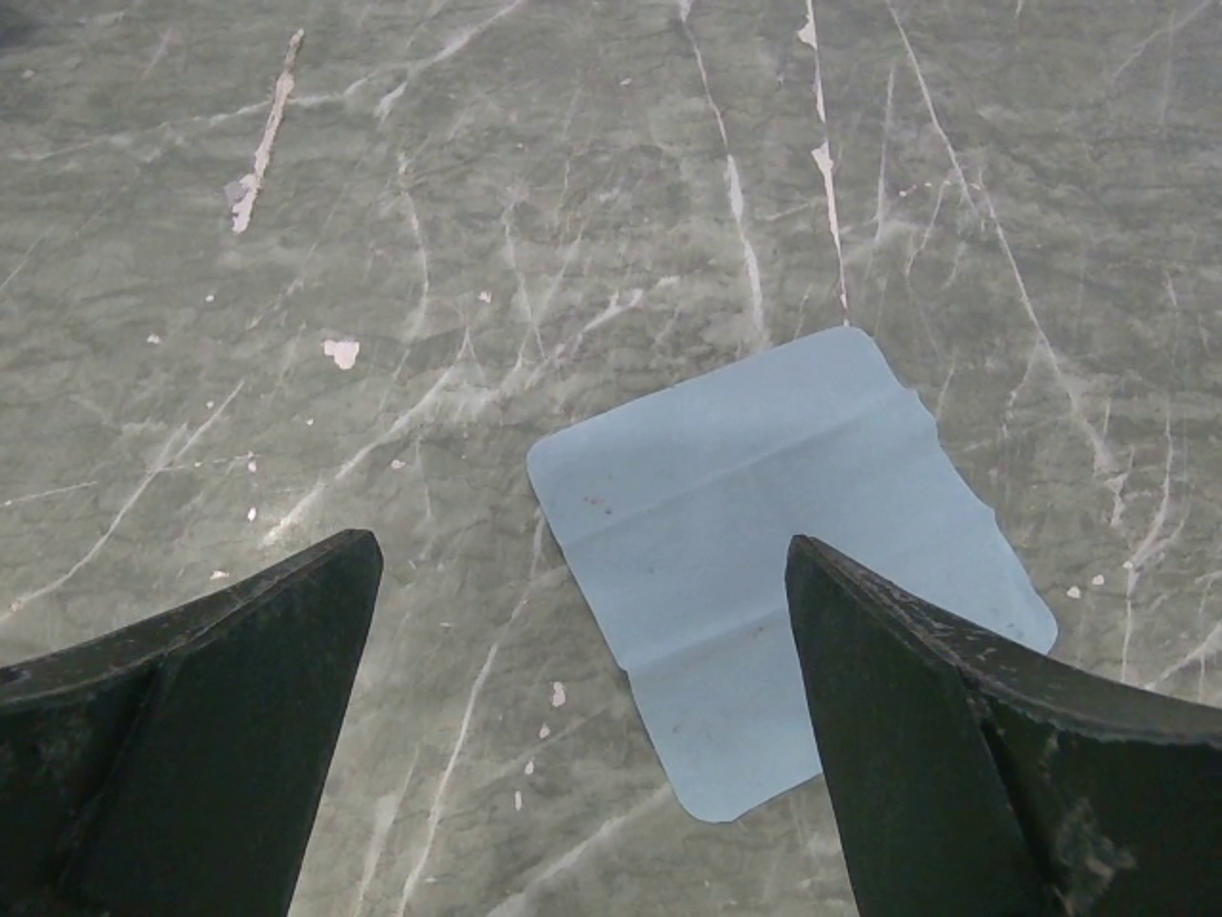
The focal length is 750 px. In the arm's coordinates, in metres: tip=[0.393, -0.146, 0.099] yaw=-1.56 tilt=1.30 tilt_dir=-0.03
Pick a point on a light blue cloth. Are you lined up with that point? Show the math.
Light blue cloth: pixel (676, 497)
Where the gripper would land if lowered vertically: (584, 642)
Gap right in the image ≈ 0.030 m
Gap up in the image ≈ 0.047 m
Image right, in the arm's axes = (cos(yaw), sin(yaw)) = (cos(-1.56), sin(-1.56)) = (0.011, -1.000)
Image up, in the arm's axes = (-sin(yaw), cos(yaw)) = (1.000, 0.011)
Move = gap right · image right + gap up · image up = 0.030 · (0.011, -1.000) + 0.047 · (1.000, 0.011) = (0.047, -0.029) m
Target = tip + move = (0.393, -0.146) + (0.047, -0.029) = (0.440, -0.175) m
Length of the move = √(0.047² + (-0.029)²) = 0.055 m
Lined up (within 0.02 m)? 0.055 ≥ 0.02, so no
